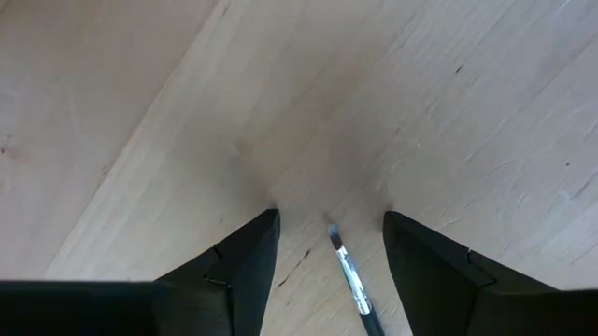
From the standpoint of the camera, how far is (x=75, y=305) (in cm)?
3.4

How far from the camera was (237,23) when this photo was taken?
0.261ft

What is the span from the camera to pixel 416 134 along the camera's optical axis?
8.7 centimetres

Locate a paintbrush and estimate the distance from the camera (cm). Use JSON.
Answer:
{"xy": [349, 278], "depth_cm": 10.3}

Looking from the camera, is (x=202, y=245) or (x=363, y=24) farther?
(x=202, y=245)

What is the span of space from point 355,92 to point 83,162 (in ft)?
0.275

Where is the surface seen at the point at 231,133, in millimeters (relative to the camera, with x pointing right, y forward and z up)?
(-20, 88, 11)

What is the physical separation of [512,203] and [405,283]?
42mm

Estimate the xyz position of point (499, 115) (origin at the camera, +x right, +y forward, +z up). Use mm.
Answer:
(56, 84, 16)

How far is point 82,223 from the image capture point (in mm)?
97

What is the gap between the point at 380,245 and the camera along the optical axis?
0.324 feet

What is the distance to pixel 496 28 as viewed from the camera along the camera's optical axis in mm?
78

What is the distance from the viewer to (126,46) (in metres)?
0.081

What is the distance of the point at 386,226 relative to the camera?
98mm

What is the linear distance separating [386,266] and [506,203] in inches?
1.67
